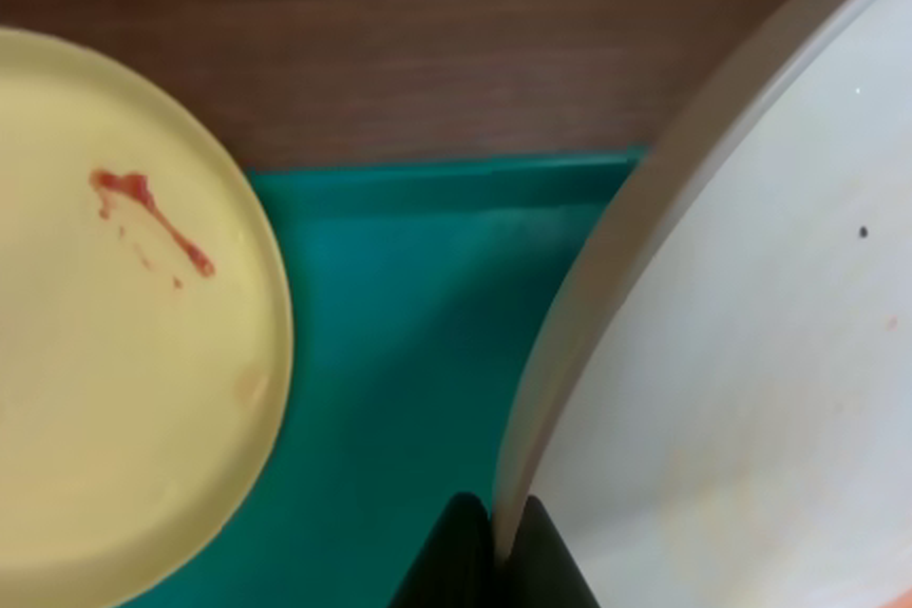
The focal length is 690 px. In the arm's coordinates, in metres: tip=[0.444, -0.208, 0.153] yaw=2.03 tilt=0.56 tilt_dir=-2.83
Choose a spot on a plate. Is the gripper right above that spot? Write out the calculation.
Plate: at (53, 313)
Going straight down, the gripper lands at: (452, 419)
Error right in the picture: about -0.137 m
Error up in the picture: about 0.035 m
Picture right, in the arm's axes = (cos(yaw), sin(yaw)) = (cos(2.03), sin(2.03)) = (-0.443, 0.896)
Picture up, in the arm's axes = (-sin(yaw), cos(yaw)) = (-0.896, -0.443)
Move = error right * picture right + error up * picture up = -0.137 * (-0.443, 0.896) + 0.035 * (-0.896, -0.443) = (0.029, -0.138) m
Goal = tip + move = (0.444, -0.208) + (0.029, -0.138) = (0.473, -0.346) m
Length of the move = sqrt(0.029^2 + (-0.138)^2) = 0.141 m
Lined up (within 0.02 m)? 0.141 >= 0.02, so no
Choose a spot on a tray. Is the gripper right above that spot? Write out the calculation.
Tray: at (429, 250)
Going straight down, the gripper lands at: (452, 419)
Error right in the picture: about -0.010 m
Error up in the picture: about 0.062 m
Picture right, in the arm's axes = (cos(yaw), sin(yaw)) = (cos(2.03), sin(2.03)) = (-0.443, 0.896)
Picture up, in the arm's axes = (-sin(yaw), cos(yaw)) = (-0.896, -0.443)
Move = error right * picture right + error up * picture up = -0.010 * (-0.443, 0.896) + 0.062 * (-0.896, -0.443) = (-0.051, -0.036) m
Goal = tip + move = (0.444, -0.208) + (-0.051, -0.036) = (0.393, -0.244) m
Length of the move = sqrt((-0.051)^2 + (-0.036)^2) = 0.062 m
Lined up (within 0.02 m)? 0.062 >= 0.02, so no
